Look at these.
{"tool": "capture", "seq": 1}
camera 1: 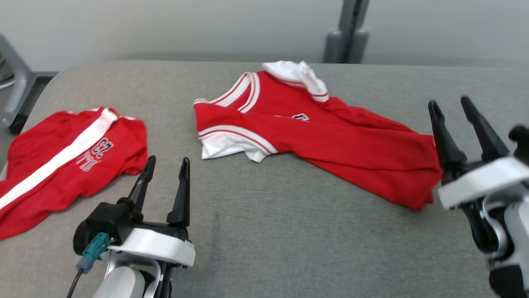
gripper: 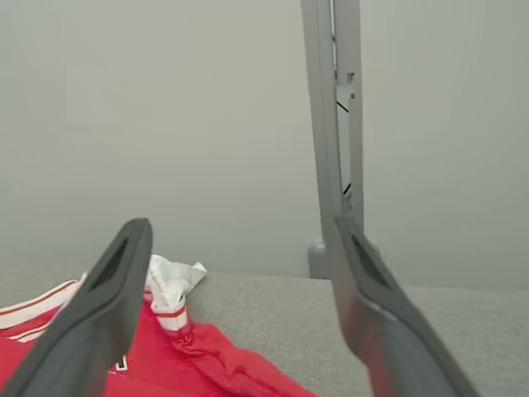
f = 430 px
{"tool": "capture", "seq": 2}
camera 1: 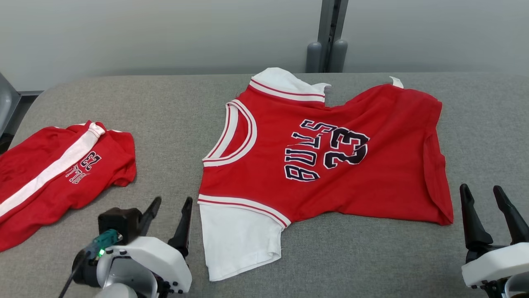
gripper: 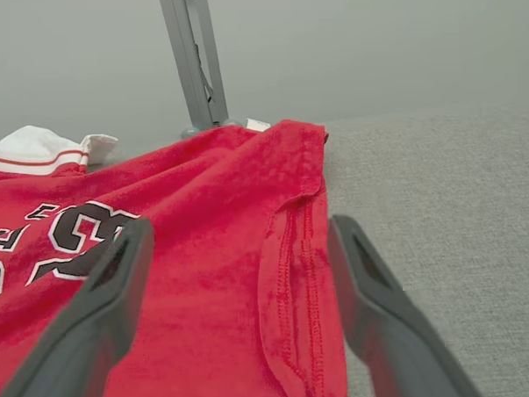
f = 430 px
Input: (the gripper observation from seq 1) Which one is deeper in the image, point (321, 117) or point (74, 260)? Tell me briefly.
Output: Looks like point (74, 260).
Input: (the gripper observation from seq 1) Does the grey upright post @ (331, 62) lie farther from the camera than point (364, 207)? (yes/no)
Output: no
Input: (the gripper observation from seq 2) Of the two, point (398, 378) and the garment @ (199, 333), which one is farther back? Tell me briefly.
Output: Farther: the garment @ (199, 333)
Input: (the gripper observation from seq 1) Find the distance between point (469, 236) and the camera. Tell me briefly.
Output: I'd say 63.0 cm.
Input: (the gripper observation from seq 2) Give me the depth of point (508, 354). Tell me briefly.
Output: It's roughly 22.0 cm from the lens.
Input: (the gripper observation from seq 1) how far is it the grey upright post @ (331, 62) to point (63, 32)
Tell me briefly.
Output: That's roughly 38.7 cm.
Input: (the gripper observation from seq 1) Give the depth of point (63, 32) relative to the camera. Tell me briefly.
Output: Roughly 59.1 cm.
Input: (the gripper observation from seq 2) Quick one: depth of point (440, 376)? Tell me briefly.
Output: It's roughly 6.9 cm from the lens.
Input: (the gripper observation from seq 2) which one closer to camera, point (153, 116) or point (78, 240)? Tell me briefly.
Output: It's point (78, 240).
